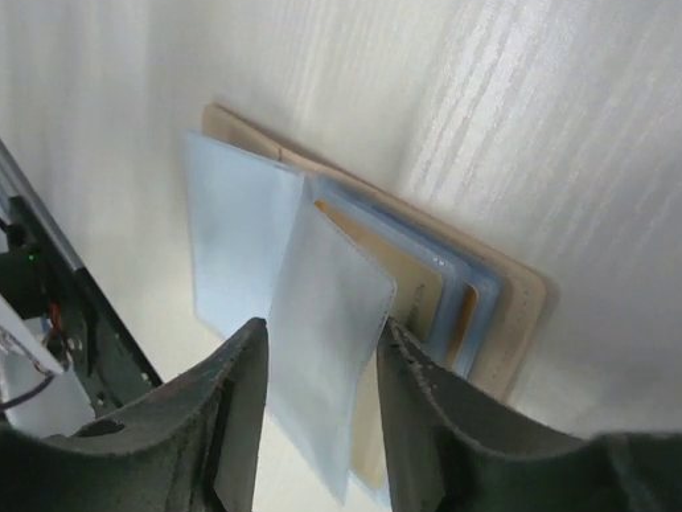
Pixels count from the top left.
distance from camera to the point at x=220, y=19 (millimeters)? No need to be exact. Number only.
200
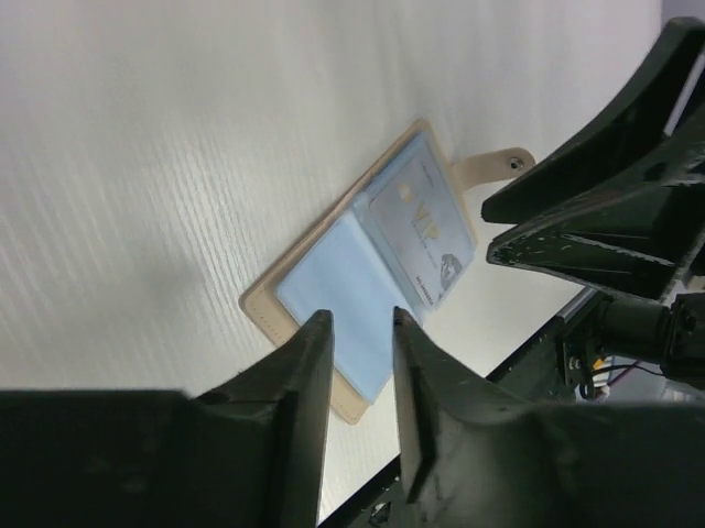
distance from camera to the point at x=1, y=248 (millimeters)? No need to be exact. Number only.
137
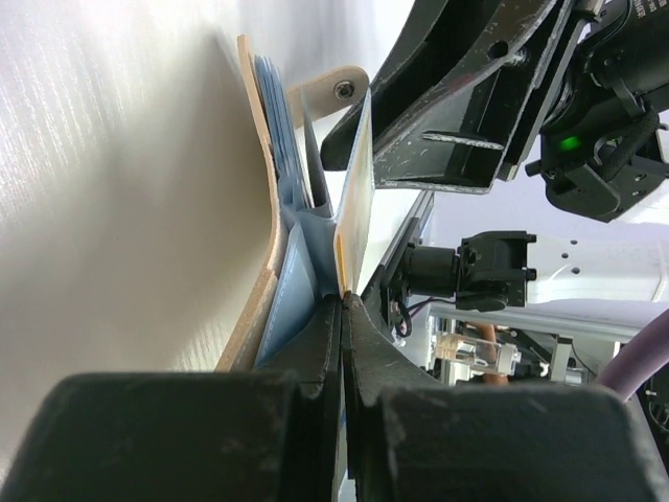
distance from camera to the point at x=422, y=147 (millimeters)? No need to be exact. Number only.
174
